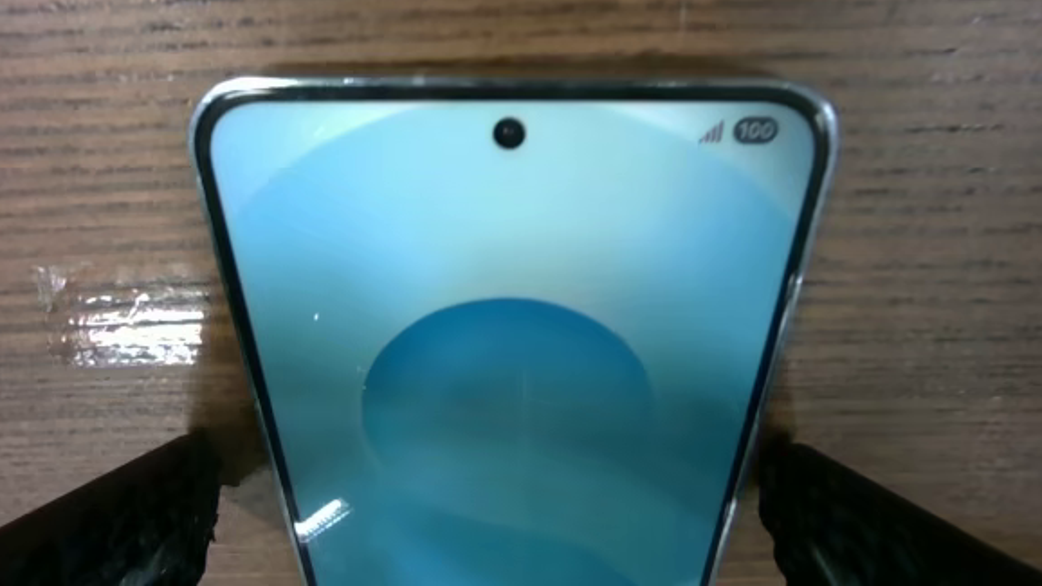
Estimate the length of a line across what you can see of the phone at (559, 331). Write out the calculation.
Actual span ~ 7.5 cm
Edges: (238, 331), (783, 331)
Span in the image = 783 - 238 = 545 px
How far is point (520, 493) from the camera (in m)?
0.094
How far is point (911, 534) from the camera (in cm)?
6.5
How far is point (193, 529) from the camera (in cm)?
8.9
